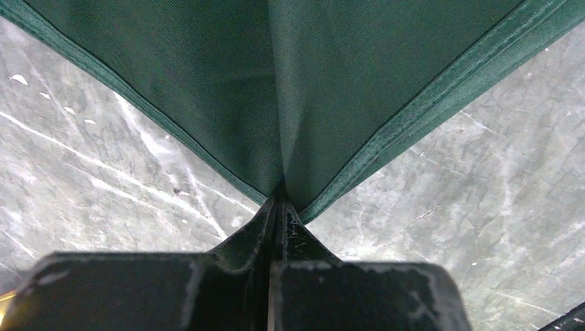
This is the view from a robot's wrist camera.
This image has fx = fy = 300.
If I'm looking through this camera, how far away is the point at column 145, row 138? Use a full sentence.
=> The point at column 145, row 138 lies at roughly 0.137 metres from the camera.
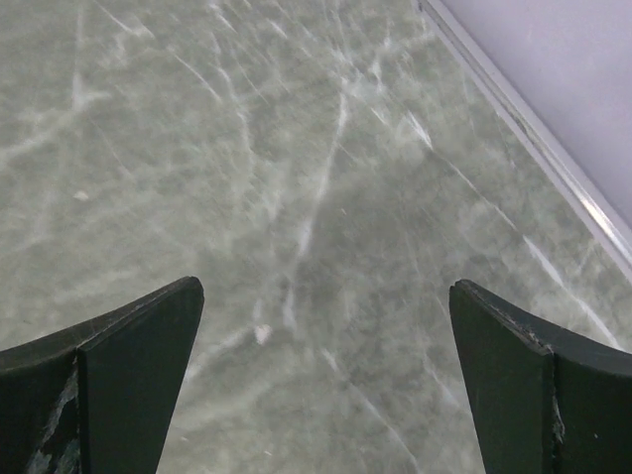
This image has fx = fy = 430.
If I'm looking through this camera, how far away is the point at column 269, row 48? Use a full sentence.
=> The point at column 269, row 48 lies at roughly 0.311 metres from the camera.
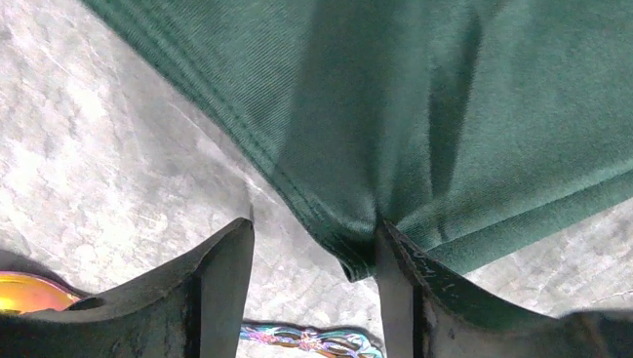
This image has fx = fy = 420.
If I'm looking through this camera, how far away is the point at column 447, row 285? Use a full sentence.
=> The point at column 447, row 285 lies at roughly 0.086 metres from the camera.
